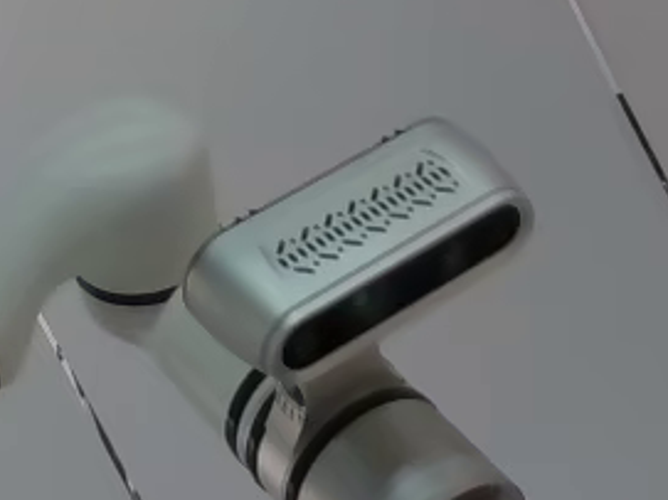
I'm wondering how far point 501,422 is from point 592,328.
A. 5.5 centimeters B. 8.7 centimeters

B. 8.7 centimeters

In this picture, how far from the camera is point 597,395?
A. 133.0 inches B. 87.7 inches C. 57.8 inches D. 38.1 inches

D. 38.1 inches

